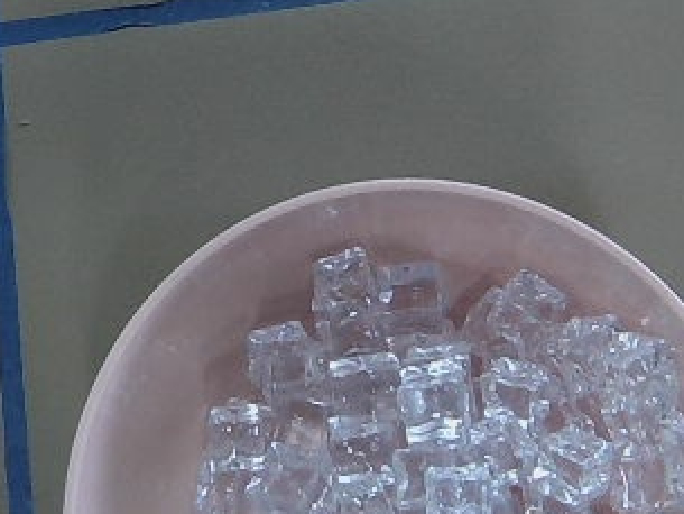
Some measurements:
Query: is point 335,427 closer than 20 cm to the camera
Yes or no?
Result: No.
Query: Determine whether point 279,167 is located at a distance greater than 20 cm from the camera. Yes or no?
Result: Yes.
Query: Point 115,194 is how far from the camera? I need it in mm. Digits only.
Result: 410
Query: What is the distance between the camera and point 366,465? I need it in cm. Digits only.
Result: 35.8
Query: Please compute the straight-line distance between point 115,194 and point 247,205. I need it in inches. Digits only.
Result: 2.1
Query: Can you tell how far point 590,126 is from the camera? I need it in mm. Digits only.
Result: 405
